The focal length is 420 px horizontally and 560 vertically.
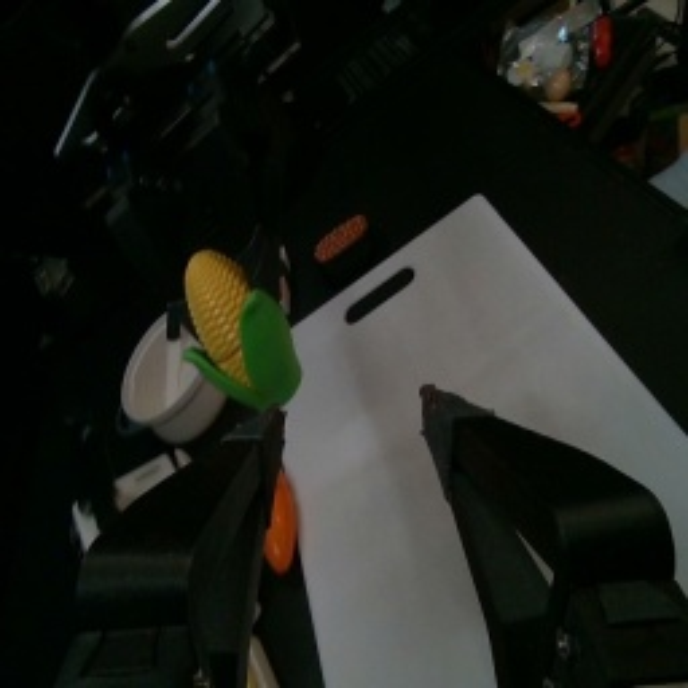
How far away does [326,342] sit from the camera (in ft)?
1.45

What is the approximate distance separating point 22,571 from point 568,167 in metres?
0.67

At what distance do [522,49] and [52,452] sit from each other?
855 millimetres

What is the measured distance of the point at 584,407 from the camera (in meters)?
0.31

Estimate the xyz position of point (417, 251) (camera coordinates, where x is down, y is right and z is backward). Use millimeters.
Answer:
(-78, 78, -454)

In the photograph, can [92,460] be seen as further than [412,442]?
No

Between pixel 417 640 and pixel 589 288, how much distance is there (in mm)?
257

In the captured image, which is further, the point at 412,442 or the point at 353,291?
the point at 353,291

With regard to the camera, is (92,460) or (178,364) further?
(178,364)

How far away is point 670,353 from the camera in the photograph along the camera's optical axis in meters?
0.31

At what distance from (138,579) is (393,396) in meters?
0.32

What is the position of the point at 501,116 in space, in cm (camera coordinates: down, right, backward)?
(-21.0, 18.9, -50.6)

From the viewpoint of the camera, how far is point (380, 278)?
17.95 inches

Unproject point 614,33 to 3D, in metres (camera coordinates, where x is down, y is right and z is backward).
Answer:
(-0.381, 0.434, -0.673)

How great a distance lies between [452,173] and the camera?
491 mm

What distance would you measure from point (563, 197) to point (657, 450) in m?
0.21

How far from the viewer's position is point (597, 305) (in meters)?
0.35

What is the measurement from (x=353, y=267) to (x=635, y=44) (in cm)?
58.6

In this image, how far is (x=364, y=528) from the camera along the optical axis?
0.34 meters

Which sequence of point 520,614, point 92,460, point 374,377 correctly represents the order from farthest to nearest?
point 374,377 → point 92,460 → point 520,614

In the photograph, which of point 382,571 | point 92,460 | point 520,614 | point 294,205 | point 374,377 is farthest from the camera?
point 294,205

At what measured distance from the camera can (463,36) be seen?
0.63 metres

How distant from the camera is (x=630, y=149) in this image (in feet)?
2.37
